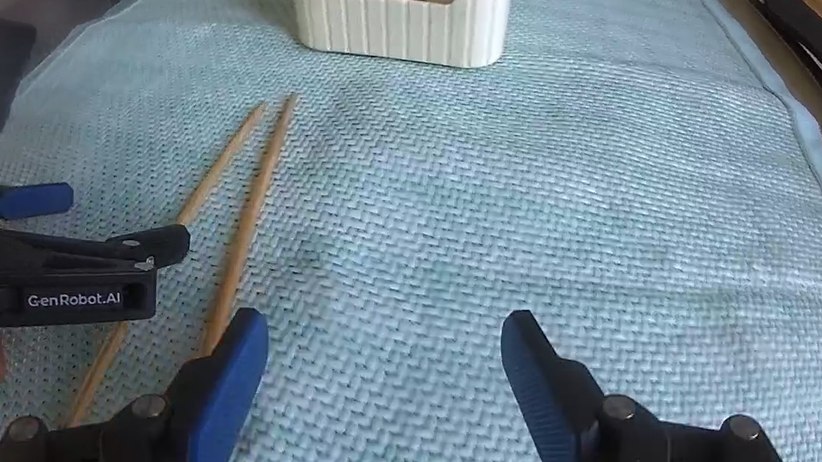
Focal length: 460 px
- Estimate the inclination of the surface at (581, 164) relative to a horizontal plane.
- roughly 0°
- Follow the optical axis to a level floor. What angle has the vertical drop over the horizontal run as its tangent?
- roughly 51°
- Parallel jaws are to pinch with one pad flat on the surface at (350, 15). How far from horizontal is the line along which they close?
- roughly 1°
